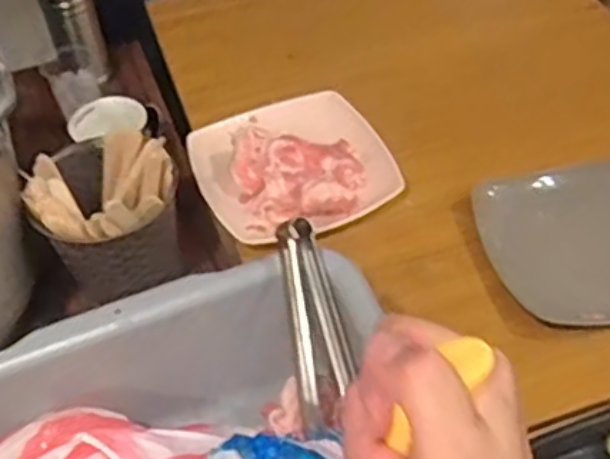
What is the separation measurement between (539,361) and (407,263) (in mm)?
165

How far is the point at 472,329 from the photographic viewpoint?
78.9cm

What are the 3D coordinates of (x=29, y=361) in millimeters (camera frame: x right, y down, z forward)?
(-209, 100, 623)

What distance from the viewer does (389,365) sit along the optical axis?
0.308 meters

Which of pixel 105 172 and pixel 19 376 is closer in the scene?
pixel 19 376

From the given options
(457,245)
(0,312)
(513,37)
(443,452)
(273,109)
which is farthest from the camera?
(513,37)

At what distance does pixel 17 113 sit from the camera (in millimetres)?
1025

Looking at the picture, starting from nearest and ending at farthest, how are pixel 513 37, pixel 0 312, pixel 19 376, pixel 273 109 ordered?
pixel 19 376 → pixel 0 312 → pixel 273 109 → pixel 513 37

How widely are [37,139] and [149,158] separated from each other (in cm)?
35.0

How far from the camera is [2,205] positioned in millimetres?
715

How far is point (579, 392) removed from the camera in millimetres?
769

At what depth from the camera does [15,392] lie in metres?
0.632

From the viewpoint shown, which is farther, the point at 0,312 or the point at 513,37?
the point at 513,37

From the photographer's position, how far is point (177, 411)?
2.346ft

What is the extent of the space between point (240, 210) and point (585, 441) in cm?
40.6

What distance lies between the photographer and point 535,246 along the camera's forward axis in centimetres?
81.3

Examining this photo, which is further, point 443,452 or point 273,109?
point 273,109

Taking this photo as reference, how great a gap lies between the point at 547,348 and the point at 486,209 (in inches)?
6.06

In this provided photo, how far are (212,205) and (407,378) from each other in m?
0.591

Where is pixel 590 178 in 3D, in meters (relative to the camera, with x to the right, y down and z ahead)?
(0.299, -0.054, 0.843)

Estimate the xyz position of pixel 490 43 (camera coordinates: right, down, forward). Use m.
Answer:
(0.252, -0.252, 1.094)

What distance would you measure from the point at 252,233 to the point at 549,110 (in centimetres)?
47.2

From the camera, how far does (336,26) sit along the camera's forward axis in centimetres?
111.4
